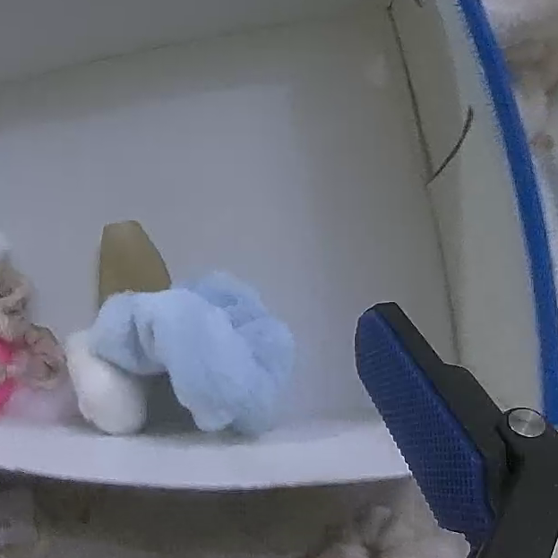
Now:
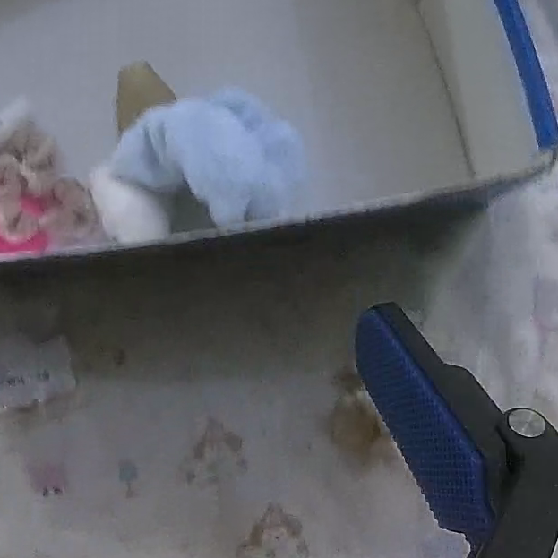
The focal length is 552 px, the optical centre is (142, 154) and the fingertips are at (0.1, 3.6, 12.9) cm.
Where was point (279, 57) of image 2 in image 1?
[276, 228]
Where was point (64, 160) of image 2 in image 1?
[38, 305]
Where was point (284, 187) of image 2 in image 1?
[273, 401]
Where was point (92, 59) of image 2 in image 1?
[76, 198]
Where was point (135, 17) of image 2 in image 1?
[127, 160]
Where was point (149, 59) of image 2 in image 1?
[139, 218]
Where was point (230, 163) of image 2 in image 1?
[221, 380]
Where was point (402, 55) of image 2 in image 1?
[405, 237]
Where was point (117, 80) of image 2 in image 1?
[102, 234]
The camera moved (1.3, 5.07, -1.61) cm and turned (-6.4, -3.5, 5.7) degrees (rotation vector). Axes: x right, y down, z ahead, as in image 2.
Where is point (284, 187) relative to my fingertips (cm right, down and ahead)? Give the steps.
Same point in image 1: (273, 401)
Lens distortion: too large to triangulate
Depth ≈ 20.7 cm
Right of the camera ≈ 5.5 cm
Down from the camera ≈ 1.3 cm
Offset = (right, down, depth) - fingertips = (5.5, 1.3, 20.7) - (0.1, 3.6, 12.9) = (5.4, -2.3, 7.8) cm
Between the fingers? no
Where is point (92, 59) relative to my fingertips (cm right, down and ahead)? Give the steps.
Same point in image 1: (76, 198)
Lens distortion: small
With the camera's turn undone = (76, 198) rotated by (6.4, 3.5, -5.7) degrees = (112, 141)
Parallax in y = 141 - 59 = 82 px
Pixels from centre = 141 - 154 = -13 px
Depth = (focal length * move down - pixels from centre * move ahead) / parallax = (552 * 5.07 - (-13) * (-1.61)) / 82 = (2798.64 - 20.93) / 82 = 2777.71 / 82 = 33.9 cm
Right of the camera = (x - centre x) * depth / focal length = (92 - 142) * 33.9 / 552 = -3.1 cm
Down from the camera = (y - centre y) * depth / focal length = (59 - 154) * 33.9 / 552 = -5.8 cm
Offset = (right, down, depth) - fingertips = (-3.1, -5.8, 33.9) - (0.1, 3.6, 12.9) = (-3.2, -9.4, 21.0) cm
Between the fingers? no
